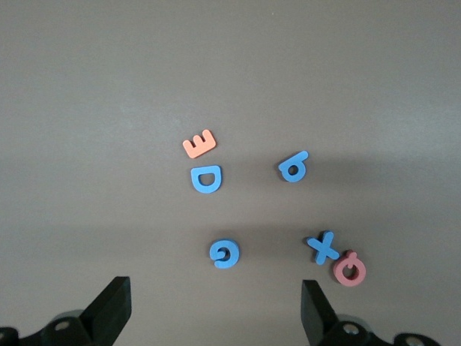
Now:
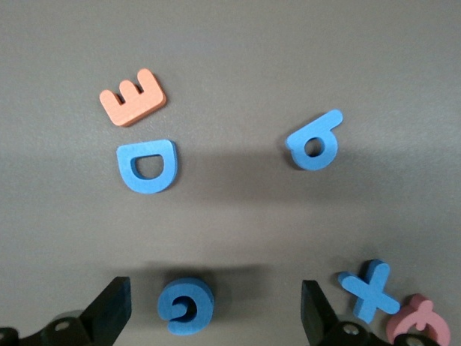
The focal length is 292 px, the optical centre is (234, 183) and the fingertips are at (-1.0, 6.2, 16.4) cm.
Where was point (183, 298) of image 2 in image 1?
[223, 248]
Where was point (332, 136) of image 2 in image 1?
[302, 165]
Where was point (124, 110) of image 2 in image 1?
[195, 150]
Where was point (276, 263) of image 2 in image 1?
[273, 230]
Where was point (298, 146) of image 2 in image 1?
[285, 169]
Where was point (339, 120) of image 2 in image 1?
[306, 156]
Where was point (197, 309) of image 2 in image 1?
[230, 254]
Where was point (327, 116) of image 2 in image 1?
[300, 154]
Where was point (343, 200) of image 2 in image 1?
[309, 198]
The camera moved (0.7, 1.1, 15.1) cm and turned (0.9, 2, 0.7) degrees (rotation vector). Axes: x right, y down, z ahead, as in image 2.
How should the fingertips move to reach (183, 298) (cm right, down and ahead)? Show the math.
Same point in image 1: (223, 248)
Lens distortion: small
Without the rotation = (223, 248) rotated by (-0.9, -2, -0.7) degrees = (214, 253)
Shift in y = 253 - 298 = -45 px
Pixels from centre = 253 - 183 = 70 px
Depth = (focal length · move down - pixels from centre · move ahead) / shift = (292 · 1.1 - 70 · 15.1) / (-45) = (321.2 - 1057) / (-45) = -735.8 / (-45) = 16.4 cm
Right of the camera = (x - centre x) · depth / focal length = (183 - 234) · 16.4 / 292 = -2.9 cm
Down from the camera = (y - centre y) · depth / focal length = (298 - 183) · 16.4 / 292 = 6.5 cm
From the fingertips = (right, down, depth) - fingertips = (-2.9, 6.5, 16.4) - (-1.0, 6.2, 16.4) = (-1.9, 0.3, 0.0) cm
Between the fingers? yes
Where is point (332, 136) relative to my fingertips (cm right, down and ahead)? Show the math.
Same point in image 1: (302, 165)
Lens distortion: small
Without the rotation = (302, 165) rotated by (-0.9, -2, -0.7) degrees = (291, 169)
Shift in x = 291 - 332 = -41 px
Pixels from centre = 291 - 234 = 57 px
Depth = (focal length · move right - pixels from centre · move ahead) / shift = (292 · 0.7 - 57 · 15.1) / (-41) = (204.4 - 860.7) / (-41) = -656.3 / (-41) = 16.0 cm
Right of the camera = (x - centre x) · depth / focal length = (332 - 234) · 16.0 / 292 = 5.4 cm
Down from the camera = (y - centre y) · depth / focal length = (136 - 183) · 16.0 / 292 = -2.6 cm
From the fingertips = (right, down, depth) - fingertips = (5.4, -2.6, 16.0) - (-1.0, 6.2, 16.4) = (6.4, -8.8, -0.4) cm
Between the fingers? no
